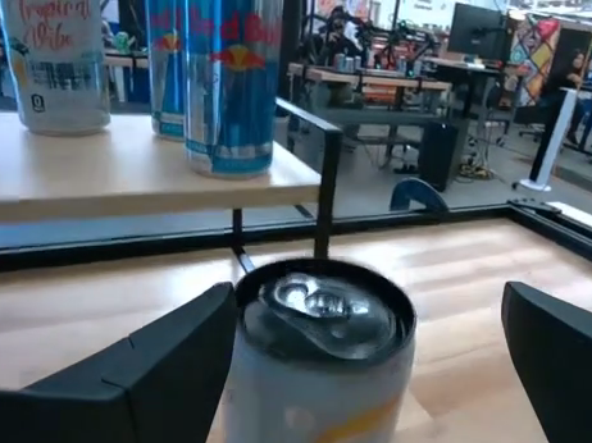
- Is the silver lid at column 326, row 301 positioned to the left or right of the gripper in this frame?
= left
